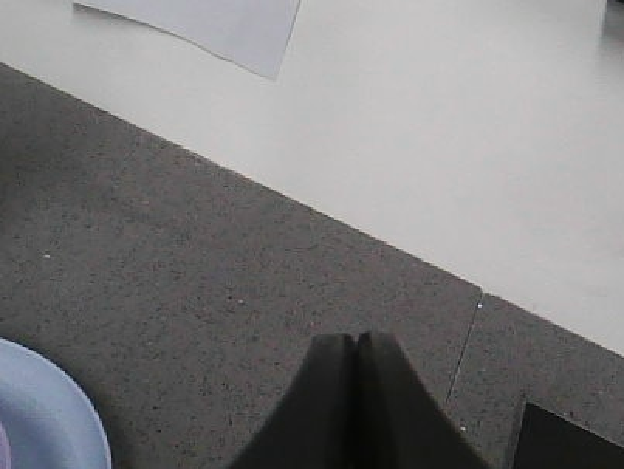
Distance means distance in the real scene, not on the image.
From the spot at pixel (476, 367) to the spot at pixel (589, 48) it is 0.266 m.
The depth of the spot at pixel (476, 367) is 0.624 m.
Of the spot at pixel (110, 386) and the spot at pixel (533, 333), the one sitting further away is the spot at pixel (533, 333).
